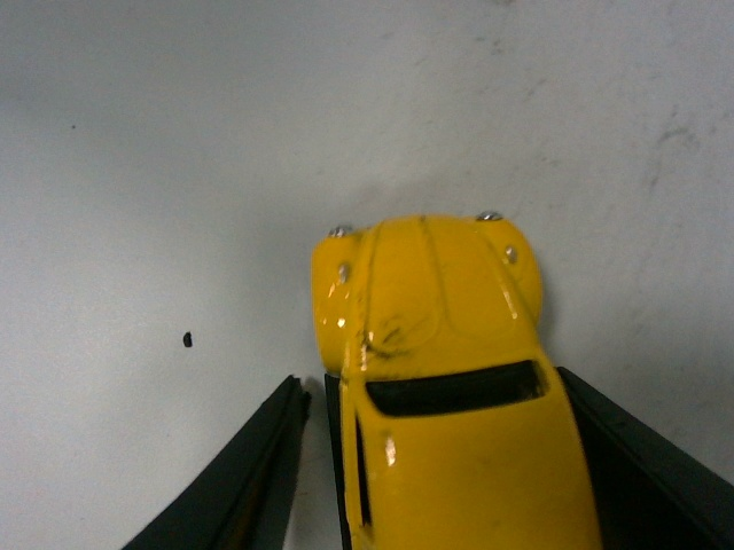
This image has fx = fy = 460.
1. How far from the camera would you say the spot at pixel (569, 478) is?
7.2 centimetres.
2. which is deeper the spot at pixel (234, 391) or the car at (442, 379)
The spot at pixel (234, 391).
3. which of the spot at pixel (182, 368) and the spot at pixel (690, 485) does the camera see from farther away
The spot at pixel (182, 368).
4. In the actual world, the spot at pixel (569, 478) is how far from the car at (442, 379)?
2.5 centimetres.
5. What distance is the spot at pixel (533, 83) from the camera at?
12.5 centimetres.
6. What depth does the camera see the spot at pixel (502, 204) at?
11.8 centimetres.
